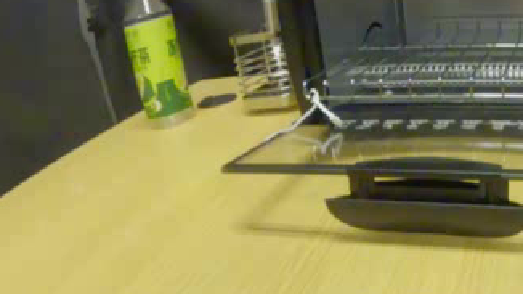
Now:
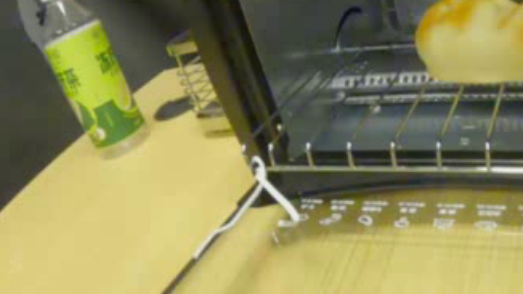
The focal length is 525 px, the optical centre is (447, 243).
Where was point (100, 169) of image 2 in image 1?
[148, 137]
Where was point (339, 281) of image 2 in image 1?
hidden
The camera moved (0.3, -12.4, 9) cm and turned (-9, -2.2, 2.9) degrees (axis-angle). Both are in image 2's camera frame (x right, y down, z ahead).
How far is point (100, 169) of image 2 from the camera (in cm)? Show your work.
Same point in image 1: (148, 137)
Lens distortion: too large to triangulate
Estimated depth ~ 42.3 cm
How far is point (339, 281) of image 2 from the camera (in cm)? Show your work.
Same point in image 1: hidden, so can't triangulate
Estimated depth ~ 25.5 cm
